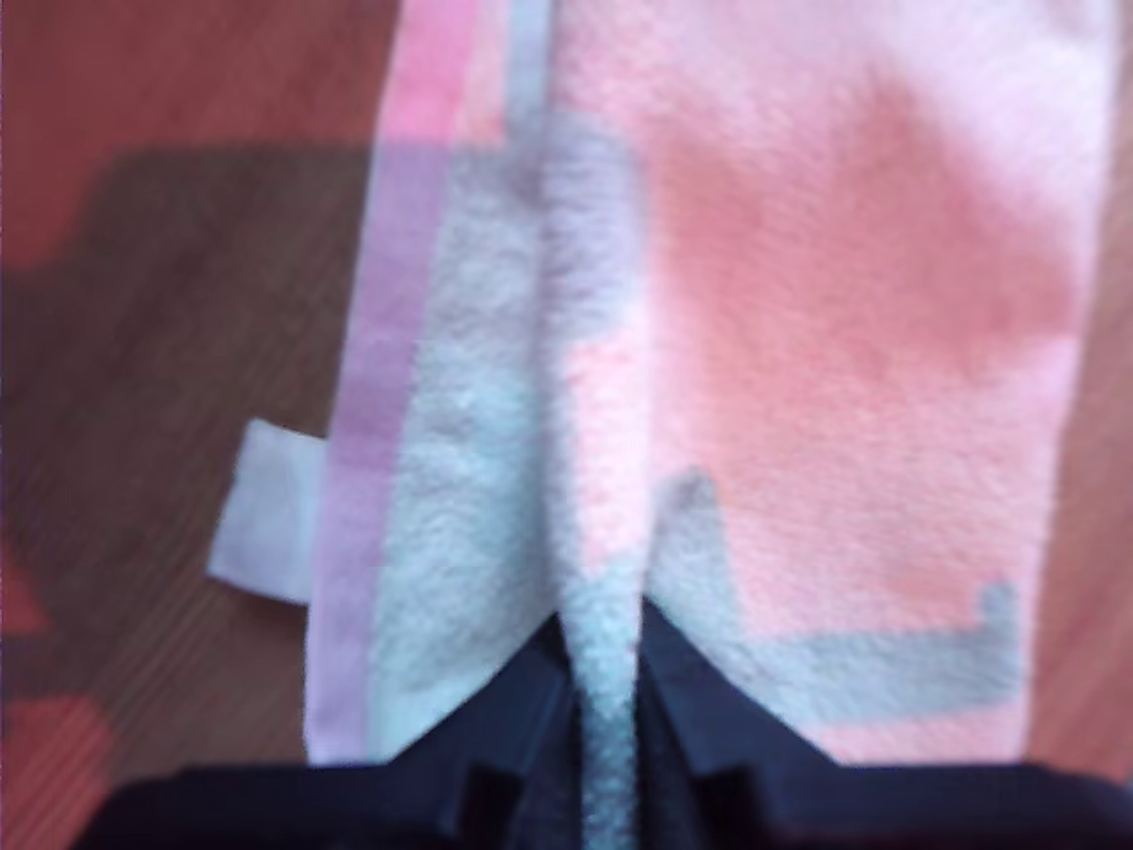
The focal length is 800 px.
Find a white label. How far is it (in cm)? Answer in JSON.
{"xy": [268, 514], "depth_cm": 14.9}
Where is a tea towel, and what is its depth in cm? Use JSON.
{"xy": [834, 301], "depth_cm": 15.6}
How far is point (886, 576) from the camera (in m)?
0.16
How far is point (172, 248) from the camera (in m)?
0.15
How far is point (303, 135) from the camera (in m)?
0.15
